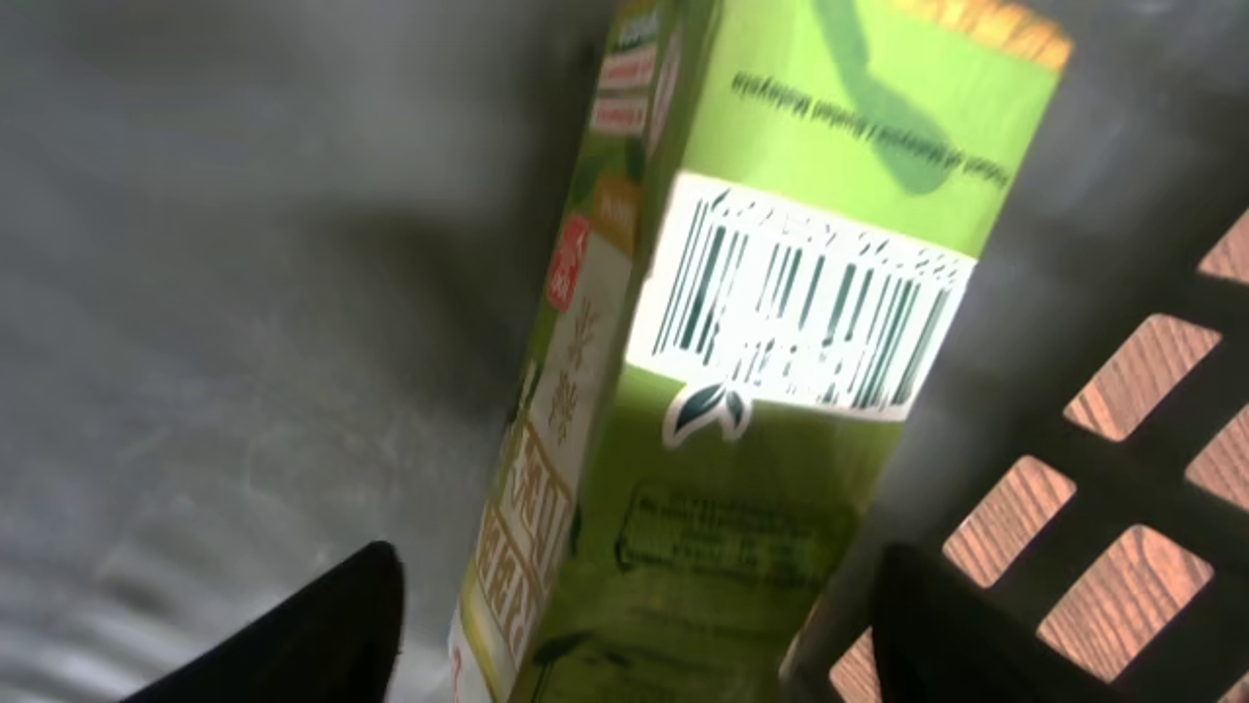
<question>How wide do my fingers need to spread to hold the barcode (centimeters)? Say it as you would aloud.</question>
<answer>two centimetres</answer>
<question>How far does the camera sit from the barcode (centimeters)? Say it as you would aloud.</question>
<answer>six centimetres</answer>
